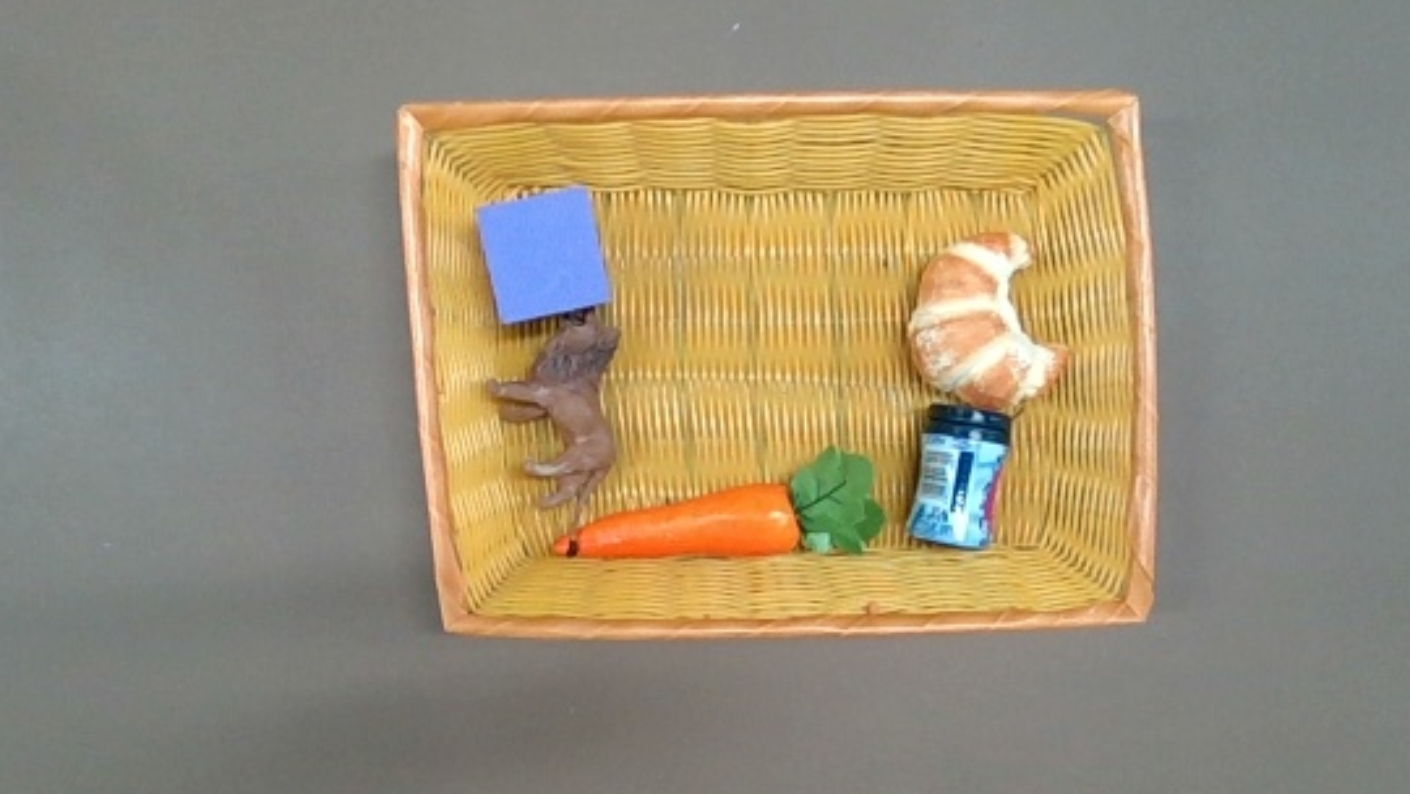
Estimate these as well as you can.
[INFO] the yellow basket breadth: 394 millimetres
